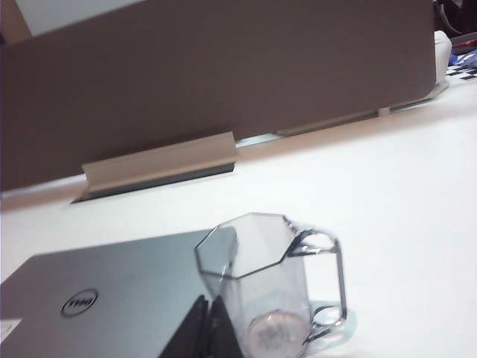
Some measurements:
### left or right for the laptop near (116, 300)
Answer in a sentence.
To center on the laptop near (116, 300), the arm must translate left.

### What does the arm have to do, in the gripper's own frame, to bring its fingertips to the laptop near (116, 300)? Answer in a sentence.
The fingertips will meet the laptop near (116, 300) after a gripper-frame move of 13.1 centimetres left, 22.2 centimetres down and 17.9 centimetres forward.

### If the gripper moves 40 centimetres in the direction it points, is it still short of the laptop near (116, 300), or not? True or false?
False.

